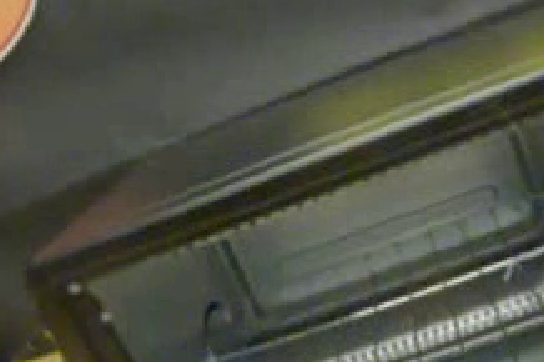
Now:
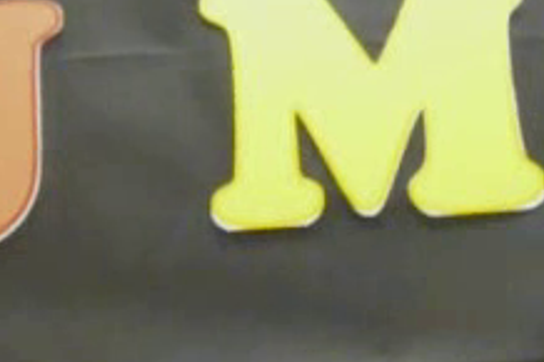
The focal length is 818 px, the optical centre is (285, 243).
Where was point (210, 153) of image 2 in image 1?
out of view
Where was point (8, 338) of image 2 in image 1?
[63, 127]
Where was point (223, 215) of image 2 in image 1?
out of view
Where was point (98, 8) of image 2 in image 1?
out of view
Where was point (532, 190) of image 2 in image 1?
out of view
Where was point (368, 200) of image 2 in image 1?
out of view
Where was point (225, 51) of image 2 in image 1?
out of view
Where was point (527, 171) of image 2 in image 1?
out of view
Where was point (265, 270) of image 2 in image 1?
out of view
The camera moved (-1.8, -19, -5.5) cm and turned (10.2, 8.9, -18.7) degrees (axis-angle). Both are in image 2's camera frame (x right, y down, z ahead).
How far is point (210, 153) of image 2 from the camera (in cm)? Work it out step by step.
Same point in image 1: out of view, so can't triangulate
Depth by eye ~ 83.3 cm
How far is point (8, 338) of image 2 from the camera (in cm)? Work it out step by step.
Same point in image 1: (63, 127)
Lens distortion: too large to triangulate
Depth by eye ~ 80.7 cm
